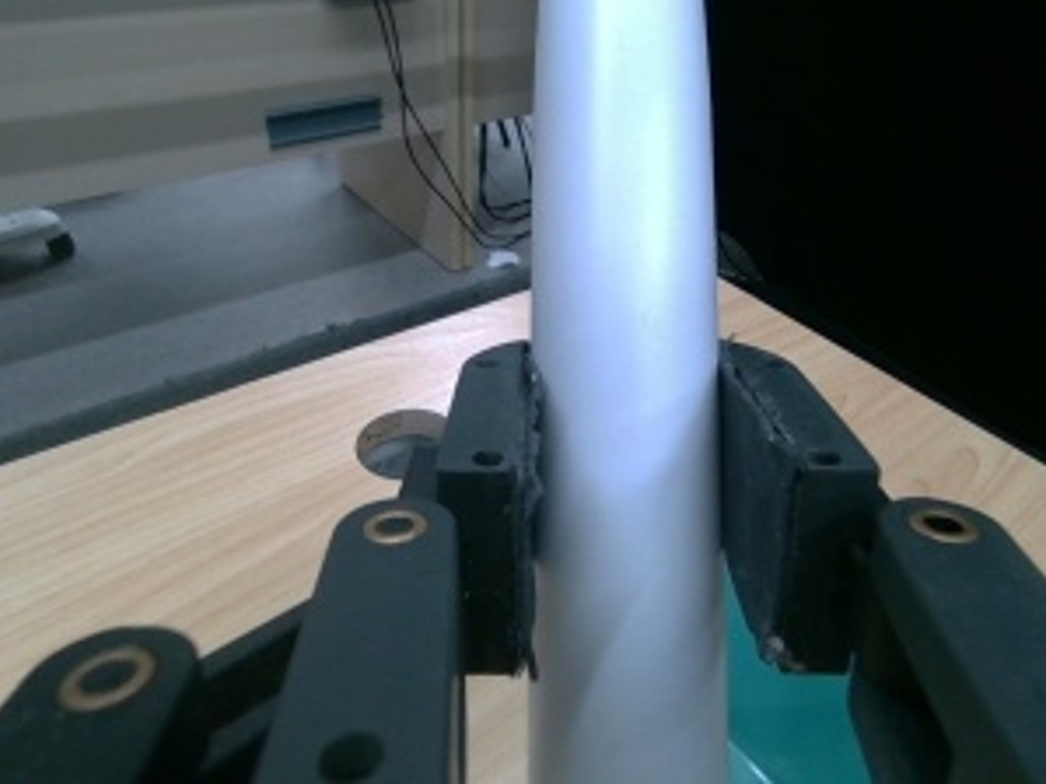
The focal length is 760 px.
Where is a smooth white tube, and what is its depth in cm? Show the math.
Location: (631, 687)
Edges: (540, 364), (715, 364)
Span in the image = 715 - 540 = 175 px
Actual span ≈ 2.2 cm
Distance = focal length × actual span / span in the image = 760 × 2.2 / 175 = 9.6 cm
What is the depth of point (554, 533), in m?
0.093
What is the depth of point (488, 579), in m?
0.075
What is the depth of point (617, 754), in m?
0.088
